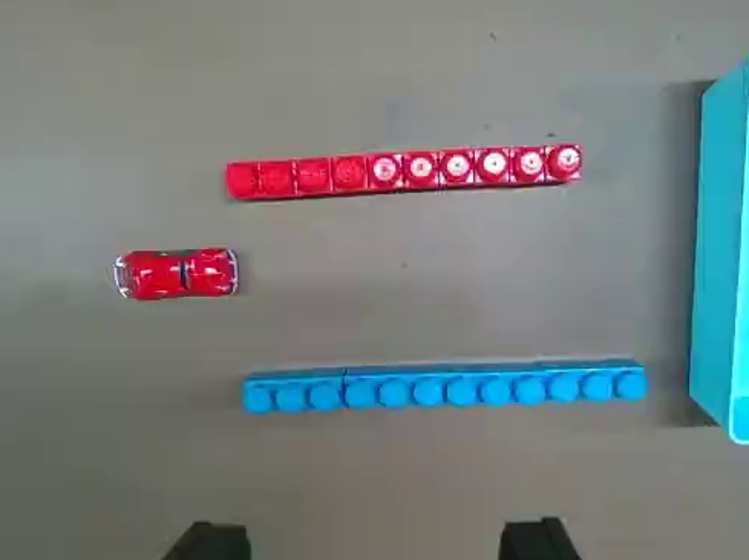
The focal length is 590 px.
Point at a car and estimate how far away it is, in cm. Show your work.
Pixel: (146, 276)
Endpoints: (174, 251), (176, 295)
Span in the image = √((176 - 174)² + (295 - 251)²) = 44 px
Physical span ≈ 4.1 cm
Distance = focal length × physical span / span in the image = 590 × 4.1 / 44 = 55.0 cm
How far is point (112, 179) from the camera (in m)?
0.557
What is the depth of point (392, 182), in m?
0.514
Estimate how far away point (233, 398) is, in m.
0.602
